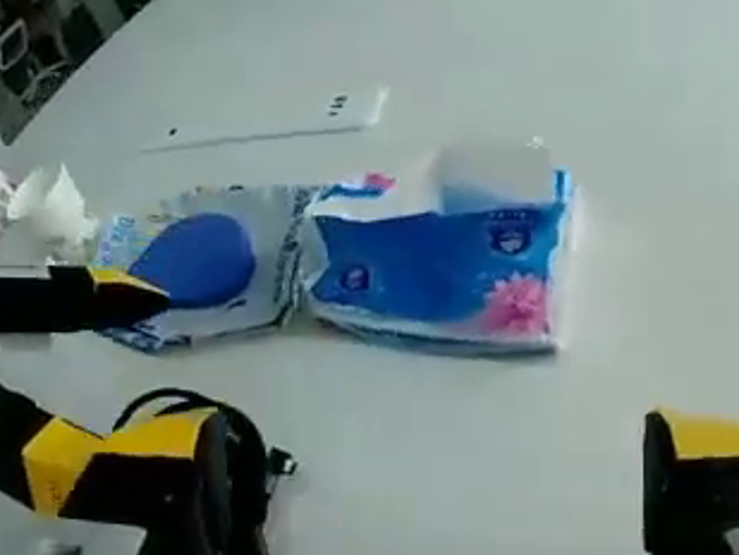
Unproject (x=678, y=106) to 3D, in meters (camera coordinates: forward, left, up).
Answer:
(0.306, -0.226, 0.119)

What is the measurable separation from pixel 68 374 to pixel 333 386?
0.760 ft

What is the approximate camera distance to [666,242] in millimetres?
254

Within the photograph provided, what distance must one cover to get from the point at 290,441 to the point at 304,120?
285mm

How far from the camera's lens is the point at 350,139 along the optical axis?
1.314ft

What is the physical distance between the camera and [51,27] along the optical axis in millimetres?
3009

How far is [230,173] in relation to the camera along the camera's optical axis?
429mm

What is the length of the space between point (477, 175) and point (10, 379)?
1.397 feet

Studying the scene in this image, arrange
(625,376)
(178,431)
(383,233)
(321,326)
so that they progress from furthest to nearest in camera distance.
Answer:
(321,326) → (383,233) → (625,376) → (178,431)

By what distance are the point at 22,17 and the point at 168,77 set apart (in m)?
3.684

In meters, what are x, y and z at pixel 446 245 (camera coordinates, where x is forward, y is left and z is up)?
(0.255, -0.039, 0.016)

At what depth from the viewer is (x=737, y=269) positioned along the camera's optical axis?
0.743 feet

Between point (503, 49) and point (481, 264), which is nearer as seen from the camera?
point (481, 264)

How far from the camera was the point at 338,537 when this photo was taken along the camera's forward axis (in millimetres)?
226

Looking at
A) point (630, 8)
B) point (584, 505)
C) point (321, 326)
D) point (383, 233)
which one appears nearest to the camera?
point (584, 505)

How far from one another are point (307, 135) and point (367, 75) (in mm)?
90

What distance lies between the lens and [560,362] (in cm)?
24.0

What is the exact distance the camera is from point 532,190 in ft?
0.763

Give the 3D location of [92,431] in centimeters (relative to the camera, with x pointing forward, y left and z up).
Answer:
(30.9, 19.6, -11.5)

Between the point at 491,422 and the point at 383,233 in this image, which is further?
the point at 383,233

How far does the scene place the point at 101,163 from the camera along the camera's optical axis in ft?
1.759

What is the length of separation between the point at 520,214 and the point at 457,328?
6.5 centimetres

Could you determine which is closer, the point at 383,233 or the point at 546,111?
the point at 383,233
